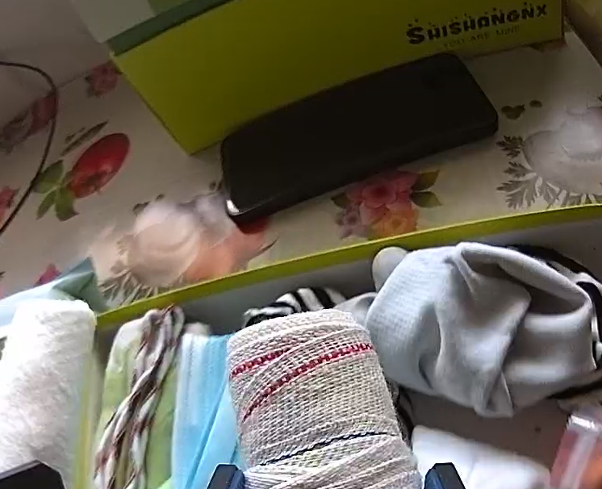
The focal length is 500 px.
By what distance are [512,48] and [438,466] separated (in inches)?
11.25

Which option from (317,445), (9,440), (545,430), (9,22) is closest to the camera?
(317,445)

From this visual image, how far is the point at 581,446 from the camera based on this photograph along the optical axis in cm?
12.9

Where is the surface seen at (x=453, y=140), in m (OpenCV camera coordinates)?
(0.082, -0.060, 0.260)

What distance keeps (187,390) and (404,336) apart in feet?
0.279

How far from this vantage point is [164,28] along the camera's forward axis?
259mm

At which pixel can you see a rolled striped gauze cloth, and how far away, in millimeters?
[324, 447], 104 millimeters

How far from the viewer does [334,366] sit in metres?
0.113

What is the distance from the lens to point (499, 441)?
0.497 feet

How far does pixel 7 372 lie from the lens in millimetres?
143

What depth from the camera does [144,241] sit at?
12.38 inches

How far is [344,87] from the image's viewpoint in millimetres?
307

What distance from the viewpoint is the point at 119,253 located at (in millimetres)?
318

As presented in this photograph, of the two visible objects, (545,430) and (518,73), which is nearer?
(545,430)

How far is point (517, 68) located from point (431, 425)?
233 mm

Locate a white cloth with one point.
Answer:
[494, 487]

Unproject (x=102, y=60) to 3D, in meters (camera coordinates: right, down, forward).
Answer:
(-0.205, -0.200, 0.468)

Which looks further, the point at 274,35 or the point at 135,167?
the point at 135,167

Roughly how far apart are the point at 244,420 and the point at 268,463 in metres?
0.013
